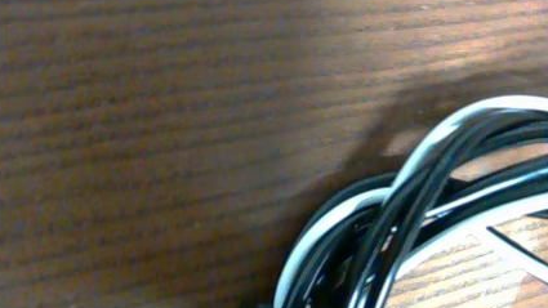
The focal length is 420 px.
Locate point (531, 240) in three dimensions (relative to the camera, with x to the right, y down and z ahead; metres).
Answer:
(0.077, 0.026, 0.121)

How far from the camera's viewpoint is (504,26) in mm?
105

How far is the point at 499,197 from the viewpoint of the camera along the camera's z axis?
0.092 m

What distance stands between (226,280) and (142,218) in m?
0.023

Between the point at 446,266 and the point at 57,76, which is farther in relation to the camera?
the point at 446,266

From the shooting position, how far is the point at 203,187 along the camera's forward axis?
8.6cm

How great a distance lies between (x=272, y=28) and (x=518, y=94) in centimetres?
7.1

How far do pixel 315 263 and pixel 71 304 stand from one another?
1.96 inches

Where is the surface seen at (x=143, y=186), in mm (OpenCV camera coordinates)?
(-25, 6, 82)

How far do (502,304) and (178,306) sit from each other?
0.316 ft

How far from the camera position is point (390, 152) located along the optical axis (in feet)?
0.328

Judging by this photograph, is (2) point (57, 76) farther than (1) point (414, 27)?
No

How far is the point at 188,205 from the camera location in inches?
3.39

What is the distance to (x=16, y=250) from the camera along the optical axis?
0.077 meters

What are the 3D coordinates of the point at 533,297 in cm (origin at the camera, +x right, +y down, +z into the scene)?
(8.1, 4.5, 12.6)

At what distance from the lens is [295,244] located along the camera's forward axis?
0.092 metres

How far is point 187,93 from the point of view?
8.3cm

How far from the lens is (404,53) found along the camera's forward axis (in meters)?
0.097

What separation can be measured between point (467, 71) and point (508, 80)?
0.014 m

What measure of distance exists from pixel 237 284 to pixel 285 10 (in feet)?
0.194
